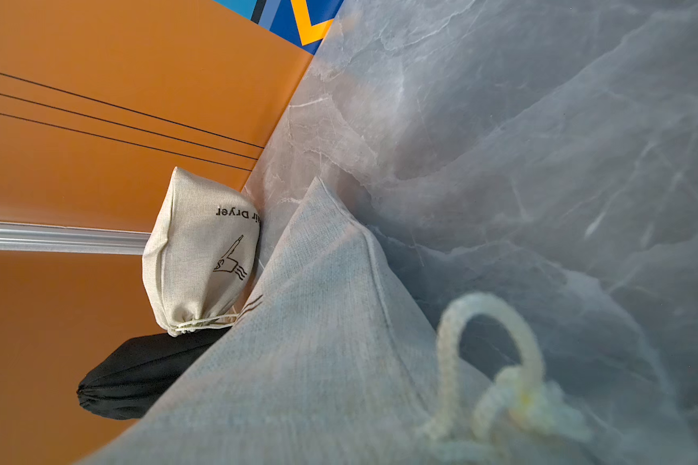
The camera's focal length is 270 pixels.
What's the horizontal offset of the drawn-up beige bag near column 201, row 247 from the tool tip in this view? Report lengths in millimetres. left: 183
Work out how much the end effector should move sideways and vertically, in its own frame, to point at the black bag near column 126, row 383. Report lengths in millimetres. left: 263; down: 238
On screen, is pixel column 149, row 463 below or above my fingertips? below
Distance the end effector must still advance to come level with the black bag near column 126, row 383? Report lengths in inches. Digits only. 6.0
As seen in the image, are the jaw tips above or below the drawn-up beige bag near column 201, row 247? below
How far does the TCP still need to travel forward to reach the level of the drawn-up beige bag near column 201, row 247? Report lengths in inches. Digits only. 9.8
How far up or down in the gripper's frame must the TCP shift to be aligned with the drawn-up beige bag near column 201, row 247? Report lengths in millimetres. down: 109
